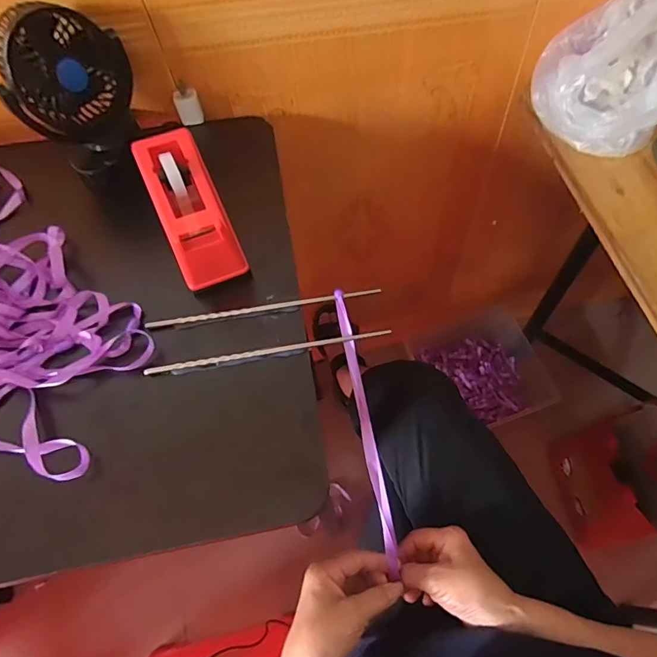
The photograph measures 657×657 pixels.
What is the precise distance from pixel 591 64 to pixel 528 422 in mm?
801

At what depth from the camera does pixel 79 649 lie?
0.991m

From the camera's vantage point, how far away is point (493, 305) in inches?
44.20

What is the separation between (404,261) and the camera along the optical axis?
3.108ft

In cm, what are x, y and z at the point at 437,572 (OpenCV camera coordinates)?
(9.9, 22.2, 36.5)

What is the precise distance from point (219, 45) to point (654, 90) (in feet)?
1.646

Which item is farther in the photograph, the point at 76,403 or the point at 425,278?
the point at 425,278

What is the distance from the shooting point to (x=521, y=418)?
105.7 cm

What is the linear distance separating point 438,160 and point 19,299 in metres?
0.622

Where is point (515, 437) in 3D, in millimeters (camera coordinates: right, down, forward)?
(487, 285, 1058)

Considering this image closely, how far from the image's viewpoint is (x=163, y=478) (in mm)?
363

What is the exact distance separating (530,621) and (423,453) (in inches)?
7.29

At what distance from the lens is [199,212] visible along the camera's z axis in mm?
414

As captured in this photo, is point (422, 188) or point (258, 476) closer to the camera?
point (258, 476)

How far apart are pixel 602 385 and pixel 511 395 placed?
0.230 m

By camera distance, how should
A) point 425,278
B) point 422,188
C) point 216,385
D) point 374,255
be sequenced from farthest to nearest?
point 425,278 > point 374,255 > point 422,188 > point 216,385

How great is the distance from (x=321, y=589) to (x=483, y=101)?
675 mm

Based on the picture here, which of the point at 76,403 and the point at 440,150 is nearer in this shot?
the point at 76,403

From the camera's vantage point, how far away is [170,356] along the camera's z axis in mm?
434

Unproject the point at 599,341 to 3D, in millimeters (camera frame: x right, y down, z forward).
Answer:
(796, 39, 1195)

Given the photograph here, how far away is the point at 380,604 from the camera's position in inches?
13.92

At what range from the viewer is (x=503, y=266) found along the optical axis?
3.391 ft

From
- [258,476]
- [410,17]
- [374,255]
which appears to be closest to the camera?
[258,476]
